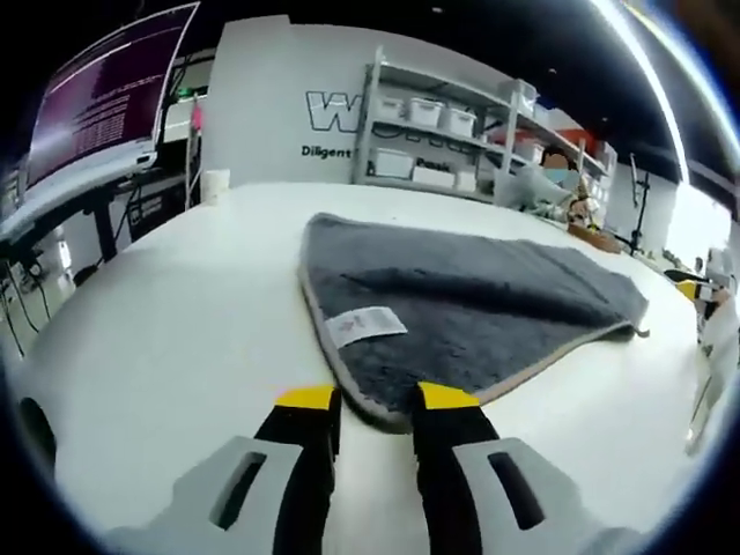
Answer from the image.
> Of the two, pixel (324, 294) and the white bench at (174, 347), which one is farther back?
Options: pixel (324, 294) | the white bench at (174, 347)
pixel (324, 294)
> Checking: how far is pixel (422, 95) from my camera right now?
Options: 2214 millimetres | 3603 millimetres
2214 millimetres
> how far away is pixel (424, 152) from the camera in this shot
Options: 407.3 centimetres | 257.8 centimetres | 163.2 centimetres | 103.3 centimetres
257.8 centimetres
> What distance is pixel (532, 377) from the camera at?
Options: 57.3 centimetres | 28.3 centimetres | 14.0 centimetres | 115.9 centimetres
14.0 centimetres
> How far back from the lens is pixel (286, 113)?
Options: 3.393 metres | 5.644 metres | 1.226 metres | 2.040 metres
2.040 metres
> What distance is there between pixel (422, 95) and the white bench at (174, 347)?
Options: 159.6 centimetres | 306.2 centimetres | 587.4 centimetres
306.2 centimetres
